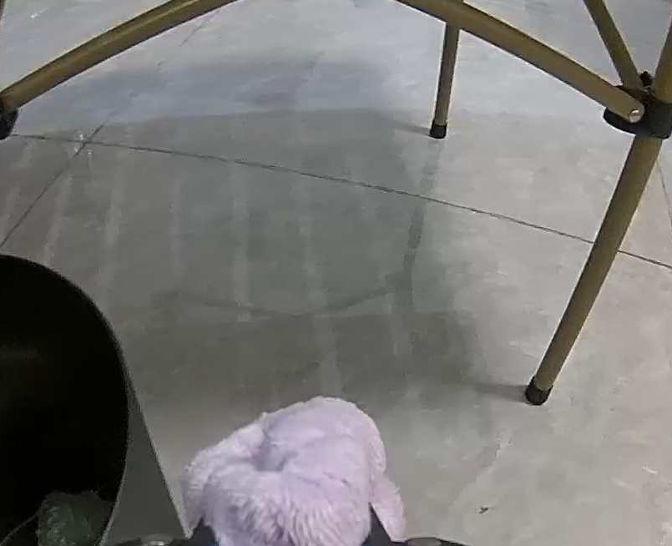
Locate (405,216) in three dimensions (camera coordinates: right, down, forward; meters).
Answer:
(0.083, -0.069, 0.743)

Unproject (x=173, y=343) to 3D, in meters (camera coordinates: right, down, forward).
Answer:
(-0.160, 0.068, 0.594)

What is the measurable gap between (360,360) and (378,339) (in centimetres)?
3.2

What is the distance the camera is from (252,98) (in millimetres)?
916

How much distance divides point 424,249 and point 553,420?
246 millimetres

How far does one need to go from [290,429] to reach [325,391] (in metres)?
0.452

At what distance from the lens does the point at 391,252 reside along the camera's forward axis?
698mm

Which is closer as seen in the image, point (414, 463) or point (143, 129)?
point (414, 463)

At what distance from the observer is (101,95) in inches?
36.27

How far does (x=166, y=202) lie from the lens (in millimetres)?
740

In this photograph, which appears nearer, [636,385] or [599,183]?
[636,385]

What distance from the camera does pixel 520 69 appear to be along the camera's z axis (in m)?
1.056

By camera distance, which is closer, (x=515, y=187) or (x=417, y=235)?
(x=417, y=235)

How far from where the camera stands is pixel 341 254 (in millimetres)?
691

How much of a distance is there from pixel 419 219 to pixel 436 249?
0.052 m

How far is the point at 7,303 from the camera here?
30.0 centimetres

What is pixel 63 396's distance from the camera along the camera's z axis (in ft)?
1.165
